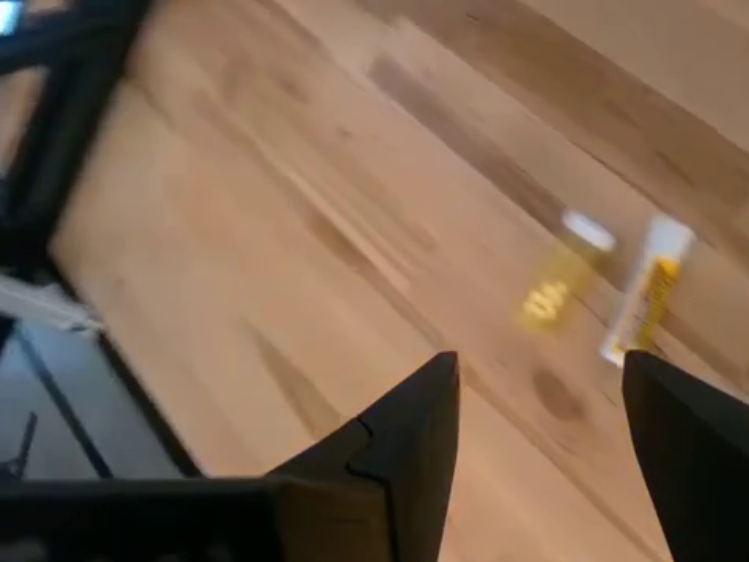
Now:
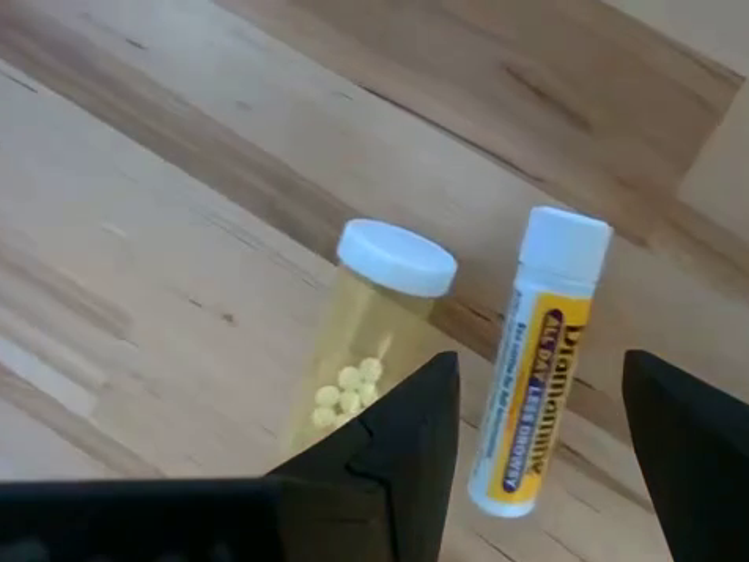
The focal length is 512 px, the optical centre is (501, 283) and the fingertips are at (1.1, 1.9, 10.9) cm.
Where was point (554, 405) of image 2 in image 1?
[652, 313]
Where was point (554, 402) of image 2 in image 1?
[652, 311]
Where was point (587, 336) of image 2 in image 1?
[675, 284]
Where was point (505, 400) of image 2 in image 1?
[627, 305]
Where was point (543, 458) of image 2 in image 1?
[642, 339]
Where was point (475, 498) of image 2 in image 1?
[603, 353]
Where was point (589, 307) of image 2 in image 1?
[679, 270]
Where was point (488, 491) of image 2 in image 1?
[611, 349]
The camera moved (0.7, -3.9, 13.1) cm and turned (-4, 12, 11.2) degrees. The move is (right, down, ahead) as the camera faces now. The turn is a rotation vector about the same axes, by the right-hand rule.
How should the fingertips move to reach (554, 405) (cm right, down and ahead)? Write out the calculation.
Same point in image 1: (652, 313)
Lens distortion: small
Without the rotation = (652, 313) rotated by (4, -12, -11.2) degrees = (541, 258)
Shift in y = 258 − 405 = -147 px
Pixels from centre = 258 − 283 = -25 px
Depth = (focal length × move down − pixels from centre × move ahead) / shift = (512 × (-3.9) − (-25) × 13.1) / (-147) = (-1996.8 − (-327.5)) / (-147) = -1669.3 / (-147) = 11.4 cm
Right of the camera = (x − centre x) × depth / focal length = (554 − 501) × 11.4 / 512 = 1.2 cm
Down from the camera = (y − centre y) × depth / focal length = (405 − 283) × 11.4 / 512 = 2.7 cm
From the fingertips = (right, down, depth) − fingertips = (1.2, 2.7, 11.4) − (1.1, 1.9, 10.9) = (0.1, 0.8, 0.5) cm
Between the fingers? yes
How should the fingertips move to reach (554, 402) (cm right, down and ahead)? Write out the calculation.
Same point in image 1: (652, 311)
Lens distortion: small
Without the rotation = (652, 311) rotated by (4, -12, -11.2) degrees = (540, 256)
Shift in y = 256 − 402 = -146 px
Pixels from centre = 256 − 283 = -27 px
Depth = (focal length × move down − pixels from centre × move ahead) / shift = (512 × (-3.9) − (-27) × 13.1) / (-146) = (-1996.8 − (-353.7)) / (-146) = -1643.1 / (-146) = 11.3 cm
Right of the camera = (x − centre x) × depth / focal length = (554 − 501) × 11.3 / 512 = 1.2 cm
Down from the camera = (y − centre y) × depth / focal length = (402 − 283) × 11.3 / 512 = 2.6 cm
From the fingertips = (right, down, depth) − fingertips = (1.2, 2.6, 11.3) − (1.1, 1.9, 10.9) = (0.1, 0.7, 0.4) cm
Between the fingers? yes
